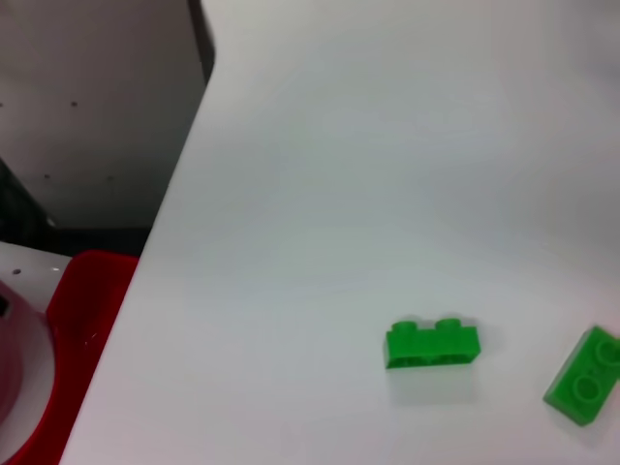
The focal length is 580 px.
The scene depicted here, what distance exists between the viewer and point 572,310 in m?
0.227

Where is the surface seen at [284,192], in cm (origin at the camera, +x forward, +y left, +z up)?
(25.3, 1.3, 1.8)

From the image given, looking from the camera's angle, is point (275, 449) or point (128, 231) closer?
point (275, 449)

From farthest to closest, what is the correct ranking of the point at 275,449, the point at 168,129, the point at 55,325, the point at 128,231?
the point at 128,231 → the point at 168,129 → the point at 55,325 → the point at 275,449

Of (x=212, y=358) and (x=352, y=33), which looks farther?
(x=352, y=33)

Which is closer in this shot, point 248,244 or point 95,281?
point 248,244

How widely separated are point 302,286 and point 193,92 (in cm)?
62.7

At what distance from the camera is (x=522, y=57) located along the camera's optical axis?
11.09 inches

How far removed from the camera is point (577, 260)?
0.775ft

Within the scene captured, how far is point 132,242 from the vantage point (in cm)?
110.6

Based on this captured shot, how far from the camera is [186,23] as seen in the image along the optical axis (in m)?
0.703

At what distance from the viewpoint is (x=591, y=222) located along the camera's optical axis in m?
0.243

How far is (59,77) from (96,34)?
0.098 metres

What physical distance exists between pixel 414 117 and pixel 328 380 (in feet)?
0.413

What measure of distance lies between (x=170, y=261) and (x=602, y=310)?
17.0 centimetres

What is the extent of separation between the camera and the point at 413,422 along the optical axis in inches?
8.23

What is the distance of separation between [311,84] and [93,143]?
2.298 feet

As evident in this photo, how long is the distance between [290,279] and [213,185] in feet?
0.183

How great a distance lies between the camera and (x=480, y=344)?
0.728ft

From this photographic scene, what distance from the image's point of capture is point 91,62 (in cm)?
75.2

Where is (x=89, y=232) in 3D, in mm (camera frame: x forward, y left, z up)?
(1119, 427, 5)

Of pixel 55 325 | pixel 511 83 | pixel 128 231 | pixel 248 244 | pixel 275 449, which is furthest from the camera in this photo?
pixel 128 231

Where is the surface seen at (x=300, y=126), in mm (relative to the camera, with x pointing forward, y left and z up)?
(268, 7, 49)
